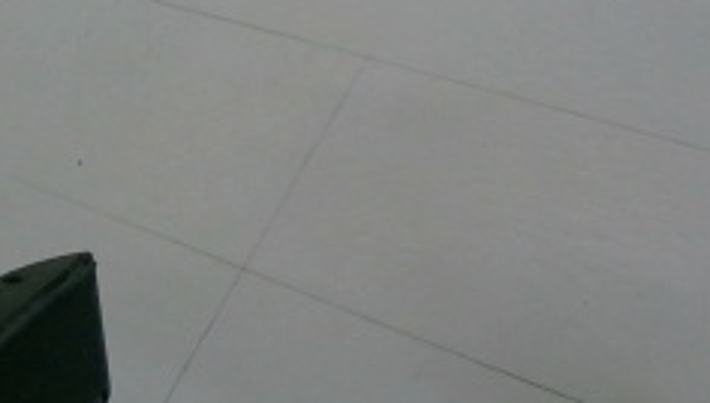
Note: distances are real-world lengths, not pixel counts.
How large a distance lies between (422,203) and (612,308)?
0.07 meters

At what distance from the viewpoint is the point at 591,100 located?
0.736 feet

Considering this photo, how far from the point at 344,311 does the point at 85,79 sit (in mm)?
142

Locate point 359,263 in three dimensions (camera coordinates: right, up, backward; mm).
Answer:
(2, -19, -202)

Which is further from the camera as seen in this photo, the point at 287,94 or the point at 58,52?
the point at 58,52

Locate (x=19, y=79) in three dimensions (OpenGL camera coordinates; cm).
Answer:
(-13.1, 4.7, -25.9)

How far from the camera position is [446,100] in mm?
231

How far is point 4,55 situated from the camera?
0.27 metres

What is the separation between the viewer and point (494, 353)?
18.2cm

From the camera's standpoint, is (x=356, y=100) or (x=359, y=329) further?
(x=356, y=100)

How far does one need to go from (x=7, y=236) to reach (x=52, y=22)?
0.10 m

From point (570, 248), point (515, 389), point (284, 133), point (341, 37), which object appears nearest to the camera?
point (515, 389)

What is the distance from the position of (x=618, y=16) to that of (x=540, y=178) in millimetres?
78

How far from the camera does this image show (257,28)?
10.19 inches

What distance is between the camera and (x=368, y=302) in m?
0.20

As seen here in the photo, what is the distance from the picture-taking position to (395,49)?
245 millimetres

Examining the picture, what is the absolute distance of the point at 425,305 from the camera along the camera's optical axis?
0.630ft

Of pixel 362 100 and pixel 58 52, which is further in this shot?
pixel 58 52

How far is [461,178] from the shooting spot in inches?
8.40

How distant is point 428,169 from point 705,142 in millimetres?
90

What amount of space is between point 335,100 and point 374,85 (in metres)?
0.01

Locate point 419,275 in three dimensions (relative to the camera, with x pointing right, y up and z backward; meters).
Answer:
(0.020, -0.022, -0.197)

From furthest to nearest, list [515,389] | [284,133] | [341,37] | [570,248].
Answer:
[341,37], [284,133], [570,248], [515,389]
